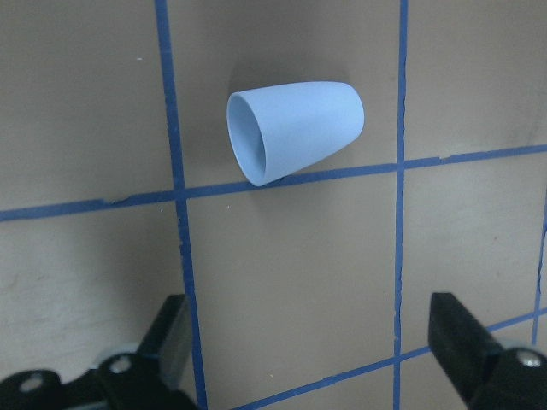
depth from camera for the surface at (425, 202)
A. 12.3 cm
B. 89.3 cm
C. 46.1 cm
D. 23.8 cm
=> C.
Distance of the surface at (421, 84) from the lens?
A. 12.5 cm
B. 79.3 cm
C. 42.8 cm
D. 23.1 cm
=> C.
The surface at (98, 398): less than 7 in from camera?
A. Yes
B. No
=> A.
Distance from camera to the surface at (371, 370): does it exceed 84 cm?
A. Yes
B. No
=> B.
